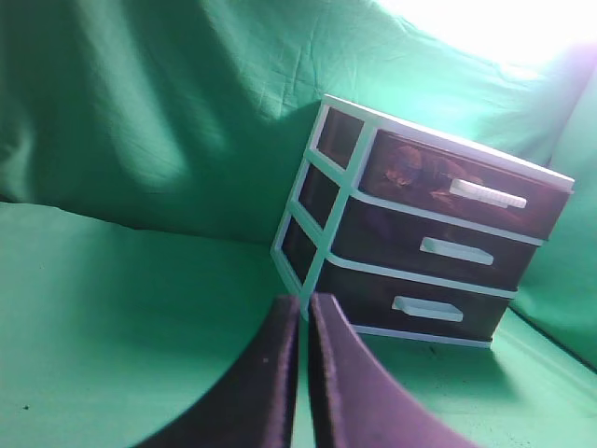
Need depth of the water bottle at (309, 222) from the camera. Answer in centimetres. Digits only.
no water bottle in this image
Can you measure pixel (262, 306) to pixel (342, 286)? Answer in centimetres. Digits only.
11.2
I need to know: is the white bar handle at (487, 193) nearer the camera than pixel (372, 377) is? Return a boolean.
false
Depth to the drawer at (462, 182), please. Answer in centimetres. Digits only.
59.6
